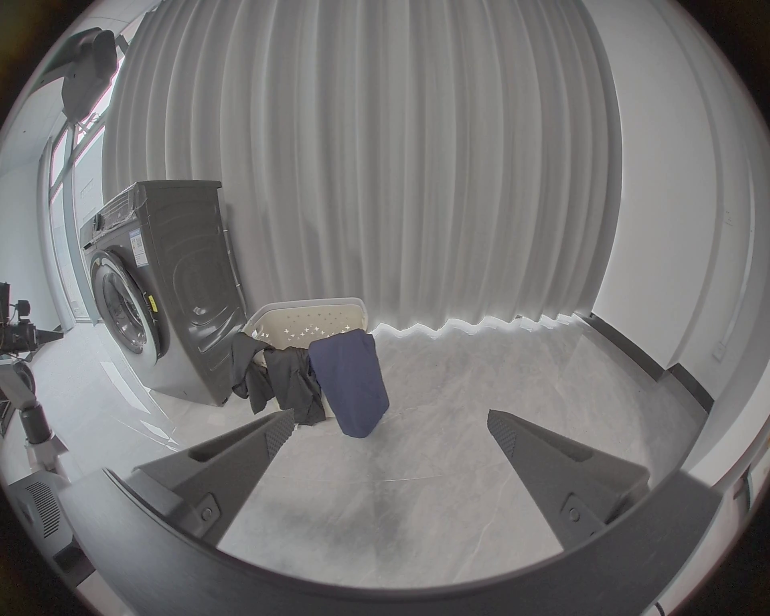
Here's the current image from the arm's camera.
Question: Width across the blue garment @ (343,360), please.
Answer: 6.3 in.

